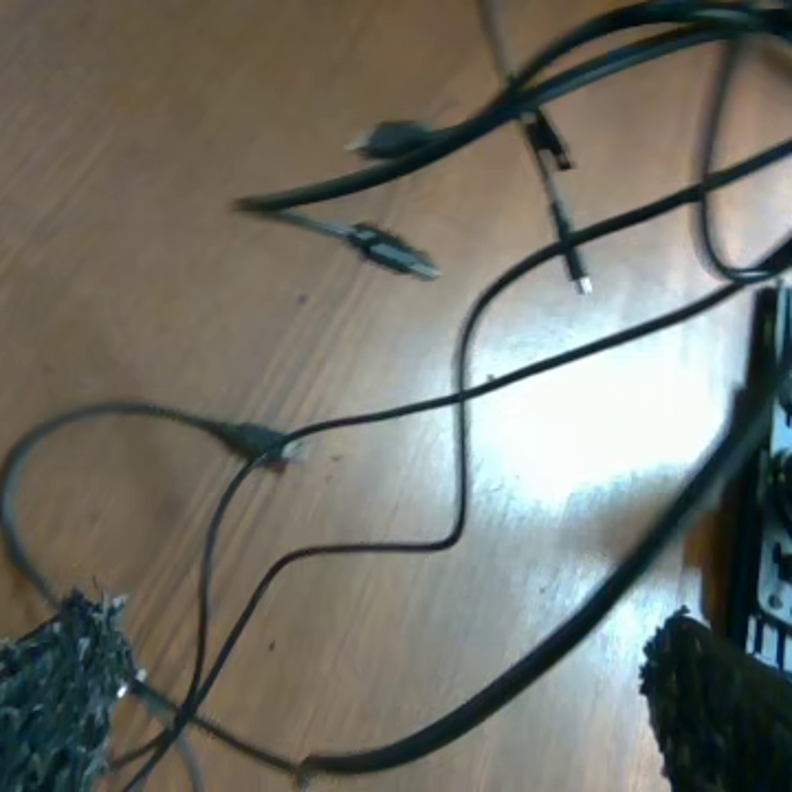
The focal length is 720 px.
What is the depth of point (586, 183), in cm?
58.2
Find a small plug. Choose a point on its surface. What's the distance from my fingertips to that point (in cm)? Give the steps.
Where the fingertips would meet: at (390, 649), depth: about 9.5 cm
Small plug: at (383, 249), depth: about 47.5 cm
Ahead = object depth - fingertip depth = 47.5 - 9.5 = 38.0 cm
Right of the fingertips: about -0.8 cm
Down from the fingertips: about -13.1 cm
Distance = sqrt(ahead^2 + right^2 + down^2) = sqrt(38.0^2 + (-0.8)^2 + (-13.1)^2) = 40.2 cm
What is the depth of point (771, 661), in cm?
46.2
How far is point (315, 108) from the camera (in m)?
0.493
